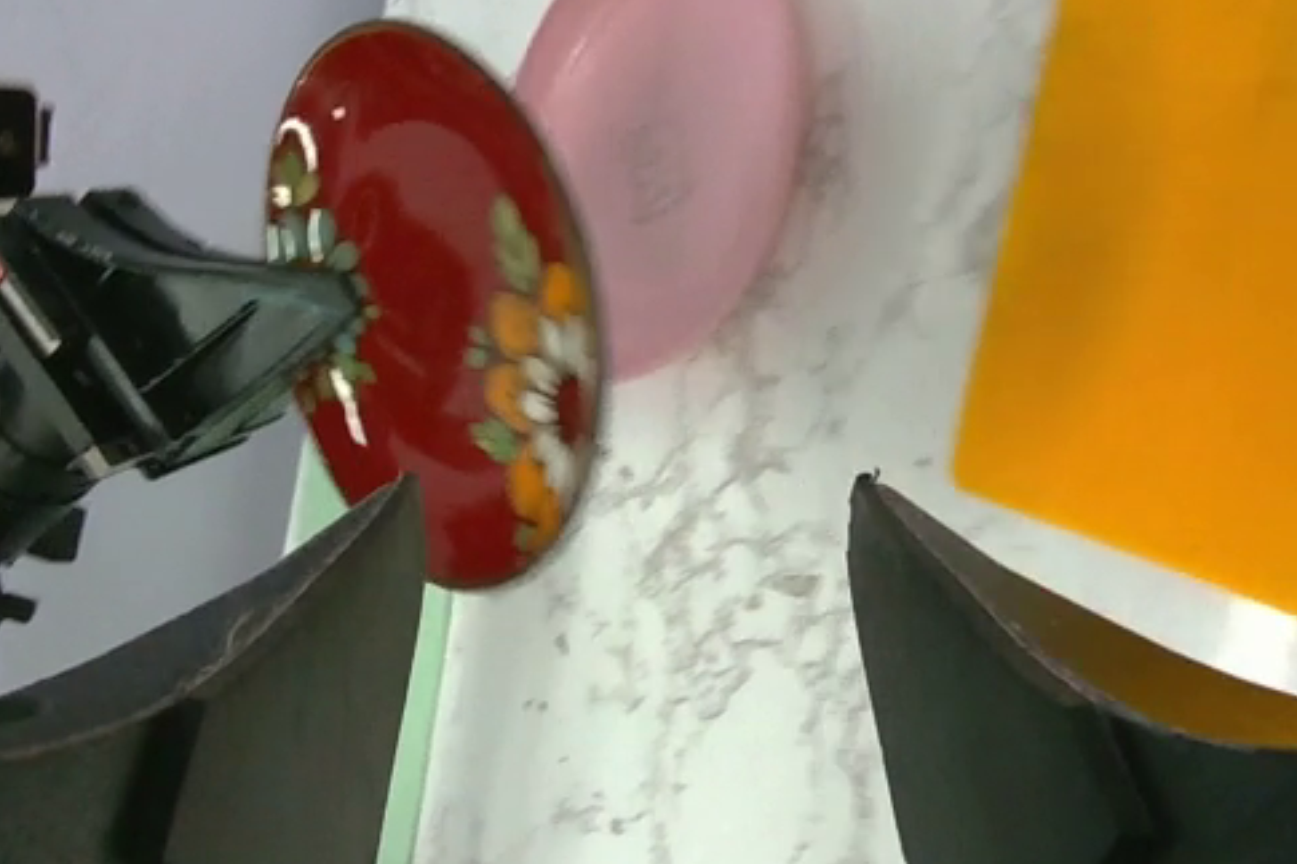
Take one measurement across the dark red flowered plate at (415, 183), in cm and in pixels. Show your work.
Real size ~ 15.3 cm
Opposite edges: (383, 23), (493, 585)
Size in the image = sqrt((493 - 383)**2 + (585 - 23)**2) = 573 px
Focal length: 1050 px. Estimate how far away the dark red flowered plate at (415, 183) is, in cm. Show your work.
Depth = focal length * real size / size in the image = 1050 * 15.3 / 573 = 28.0 cm
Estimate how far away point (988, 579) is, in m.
0.105
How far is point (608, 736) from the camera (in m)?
0.447
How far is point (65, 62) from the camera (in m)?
0.652
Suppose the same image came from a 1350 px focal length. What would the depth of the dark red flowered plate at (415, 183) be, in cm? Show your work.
Depth = focal length * real size / size in the image = 1350 * 15.3 / 573 = 36.0 cm
